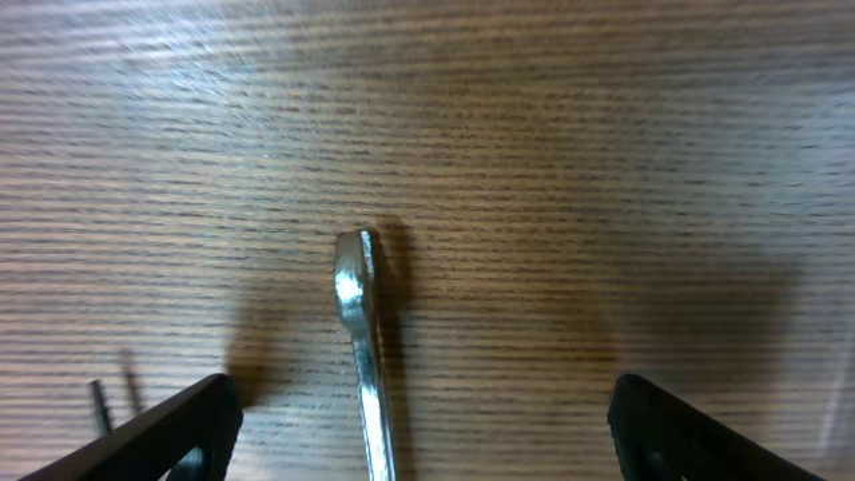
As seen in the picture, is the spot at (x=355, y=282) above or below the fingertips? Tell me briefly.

The spot at (x=355, y=282) appears above the fingertips in the picture.

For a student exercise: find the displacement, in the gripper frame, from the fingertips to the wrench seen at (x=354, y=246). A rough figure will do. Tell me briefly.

I'd say 1 cm to the left, 3 cm up and 1 cm forward.

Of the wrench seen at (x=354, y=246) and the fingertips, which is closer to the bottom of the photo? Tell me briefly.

The fingertips are closer to the bottom edge than the wrench seen at (x=354, y=246).

